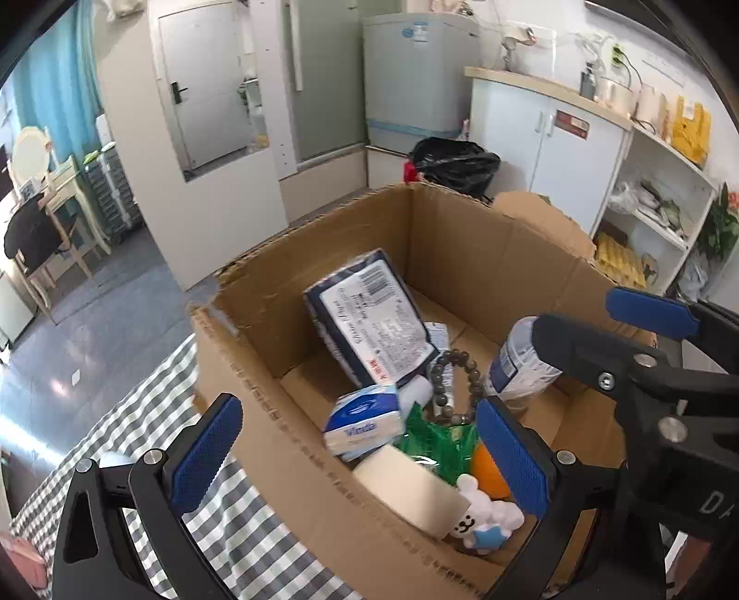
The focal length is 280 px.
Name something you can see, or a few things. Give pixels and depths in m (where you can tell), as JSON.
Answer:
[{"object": "dark blue packet", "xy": [374, 319], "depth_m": 0.242}, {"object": "tissue pack", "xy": [363, 423], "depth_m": 0.164}, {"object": "grey checked tablecloth", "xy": [139, 434], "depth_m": 0.199}, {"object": "open cardboard box", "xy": [259, 369]}]

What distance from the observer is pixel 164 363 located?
9.55 inches

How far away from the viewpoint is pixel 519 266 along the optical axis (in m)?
0.236

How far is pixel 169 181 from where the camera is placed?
77.5cm

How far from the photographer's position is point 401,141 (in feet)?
3.991

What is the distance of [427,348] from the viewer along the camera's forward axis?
0.833 ft

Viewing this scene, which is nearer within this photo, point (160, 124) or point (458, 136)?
point (160, 124)

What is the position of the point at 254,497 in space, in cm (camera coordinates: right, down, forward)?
(-7.9, 13.6, 17.2)

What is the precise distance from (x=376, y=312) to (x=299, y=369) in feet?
0.361

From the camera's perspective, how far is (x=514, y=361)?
0.663ft

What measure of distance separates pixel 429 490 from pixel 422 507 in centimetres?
1.1

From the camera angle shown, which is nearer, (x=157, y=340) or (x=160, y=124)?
(x=160, y=124)

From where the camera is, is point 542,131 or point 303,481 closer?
point 303,481

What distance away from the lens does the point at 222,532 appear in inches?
6.01

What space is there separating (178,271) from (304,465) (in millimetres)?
1189

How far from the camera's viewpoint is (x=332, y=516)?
4.15 inches

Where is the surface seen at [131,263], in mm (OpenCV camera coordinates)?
(-1372, -318, 1293)

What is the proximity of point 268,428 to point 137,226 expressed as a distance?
7.420ft
